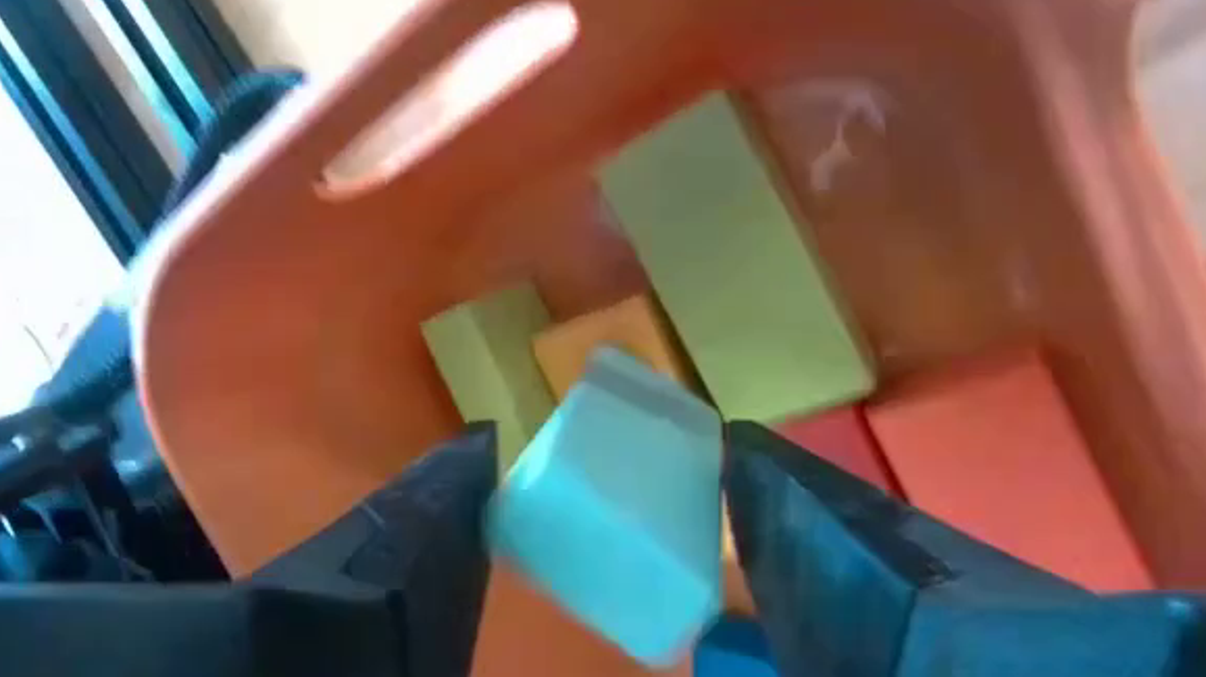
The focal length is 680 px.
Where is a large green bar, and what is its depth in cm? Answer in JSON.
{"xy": [740, 288], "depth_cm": 12.7}
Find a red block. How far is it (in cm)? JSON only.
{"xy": [980, 467], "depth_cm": 11.8}
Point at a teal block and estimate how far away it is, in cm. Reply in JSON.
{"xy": [613, 503], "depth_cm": 8.2}
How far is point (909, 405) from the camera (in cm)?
12.0
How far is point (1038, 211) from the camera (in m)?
0.116
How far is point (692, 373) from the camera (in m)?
0.141
